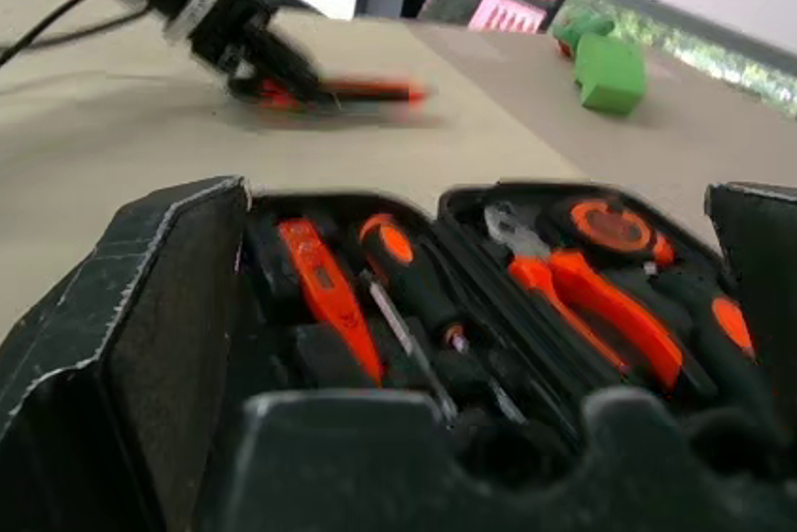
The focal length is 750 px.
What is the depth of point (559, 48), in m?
0.868
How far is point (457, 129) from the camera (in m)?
0.555
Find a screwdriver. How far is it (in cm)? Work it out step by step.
Location: (328, 288)
Endpoints: (312, 311), (353, 291)
Size in the image = √((353 - 312)² + (311 - 291)²) = 46 px
Physical size ≈ 1.9 cm
Distance = focal length × physical size / size in the image = 750 × 1.9 / 46 = 31.0 cm
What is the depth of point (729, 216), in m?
0.096
